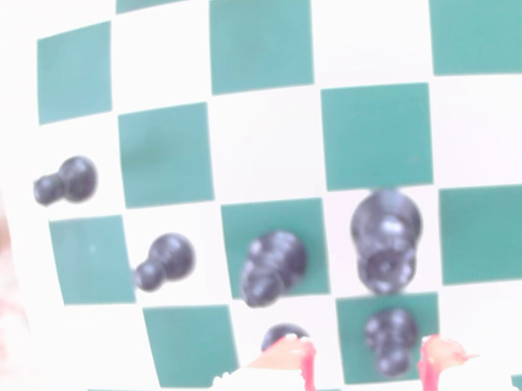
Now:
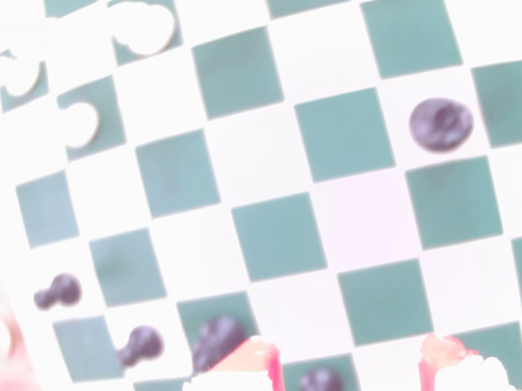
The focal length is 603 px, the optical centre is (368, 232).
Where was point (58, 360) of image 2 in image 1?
[52, 272]
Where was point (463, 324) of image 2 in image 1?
out of view
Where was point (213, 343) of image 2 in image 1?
[273, 264]
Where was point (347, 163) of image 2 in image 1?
[472, 58]
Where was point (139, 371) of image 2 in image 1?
[160, 295]
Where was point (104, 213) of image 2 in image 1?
[143, 84]
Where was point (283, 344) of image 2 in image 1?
[357, 273]
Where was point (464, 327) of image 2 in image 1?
out of view
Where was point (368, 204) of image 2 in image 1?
[490, 111]
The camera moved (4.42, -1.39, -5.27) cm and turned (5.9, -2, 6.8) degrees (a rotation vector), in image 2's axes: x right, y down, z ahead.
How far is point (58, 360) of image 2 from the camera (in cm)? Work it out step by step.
Match in image 1: (52, 272)
Lens distortion: too large to triangulate
Depth by eye ~ 26.5 cm
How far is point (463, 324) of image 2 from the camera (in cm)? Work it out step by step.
Match in image 1: out of view, so can't triangulate
Depth by eye ~ 25.7 cm
